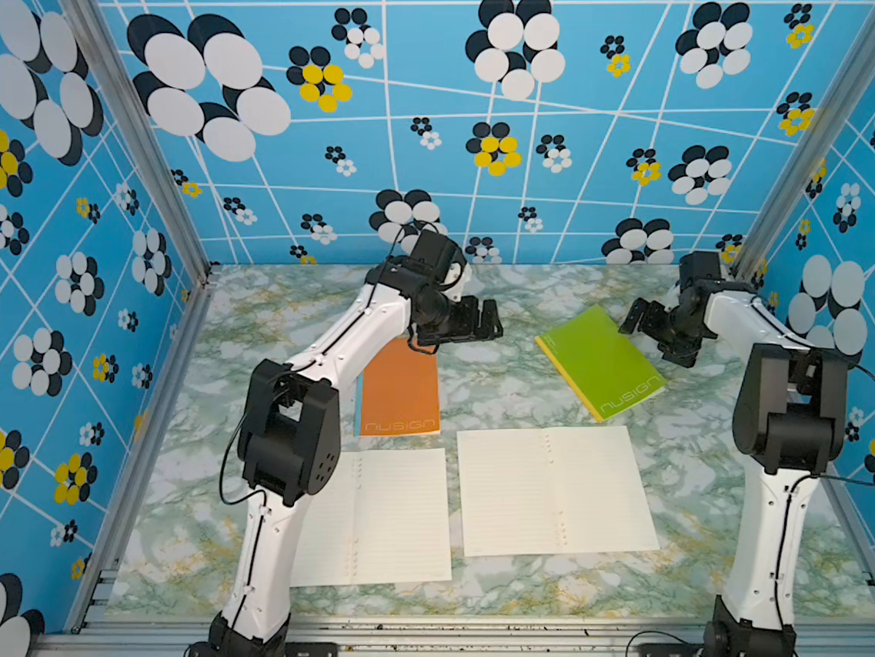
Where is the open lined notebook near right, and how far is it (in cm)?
(547, 489), 92.7 cm
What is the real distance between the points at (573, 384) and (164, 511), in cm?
72.2
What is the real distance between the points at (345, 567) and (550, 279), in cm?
69.7
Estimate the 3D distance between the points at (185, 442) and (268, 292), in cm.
35.4
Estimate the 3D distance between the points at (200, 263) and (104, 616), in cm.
69.2
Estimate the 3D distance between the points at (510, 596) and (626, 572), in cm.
17.8
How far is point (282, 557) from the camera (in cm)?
61.4
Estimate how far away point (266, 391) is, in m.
0.568
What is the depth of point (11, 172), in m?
0.729
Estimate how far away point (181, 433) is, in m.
0.982
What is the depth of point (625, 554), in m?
0.855
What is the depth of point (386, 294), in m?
0.695
